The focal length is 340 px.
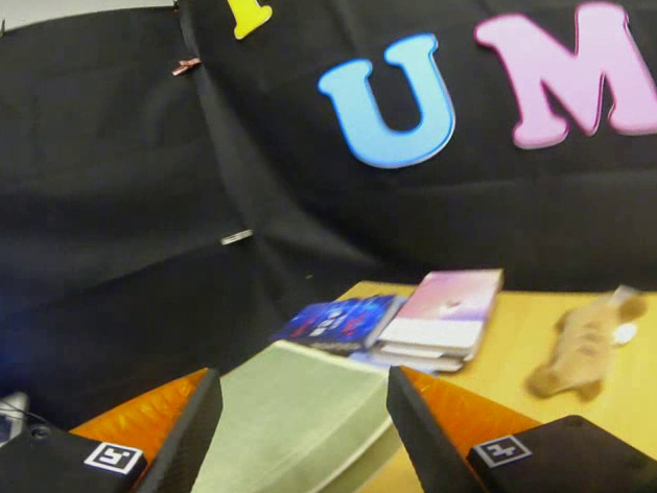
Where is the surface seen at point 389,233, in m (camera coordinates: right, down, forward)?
(0.165, -0.040, 0.920)

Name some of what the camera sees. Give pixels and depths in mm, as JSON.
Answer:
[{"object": "plush toy", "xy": [580, 346], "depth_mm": 365}]

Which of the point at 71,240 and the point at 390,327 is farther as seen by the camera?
the point at 71,240

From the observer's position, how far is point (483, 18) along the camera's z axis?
493 millimetres

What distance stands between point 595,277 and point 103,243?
1.29 meters

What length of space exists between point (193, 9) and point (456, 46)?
44.95 inches

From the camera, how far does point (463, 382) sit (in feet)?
1.59

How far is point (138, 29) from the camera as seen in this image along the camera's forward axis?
0.94 m

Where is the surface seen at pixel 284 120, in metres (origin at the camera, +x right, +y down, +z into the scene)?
(-0.132, -0.443, 0.983)

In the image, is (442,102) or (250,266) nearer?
(442,102)

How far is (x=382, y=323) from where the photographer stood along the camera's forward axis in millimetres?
634

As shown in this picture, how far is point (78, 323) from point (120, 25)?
1271 mm

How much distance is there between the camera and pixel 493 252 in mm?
735

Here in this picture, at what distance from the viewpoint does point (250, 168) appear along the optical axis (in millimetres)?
1161

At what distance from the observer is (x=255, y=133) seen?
1095 millimetres

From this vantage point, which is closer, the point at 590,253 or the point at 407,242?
the point at 590,253

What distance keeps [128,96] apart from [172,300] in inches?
32.48

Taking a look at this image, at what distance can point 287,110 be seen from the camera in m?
0.95
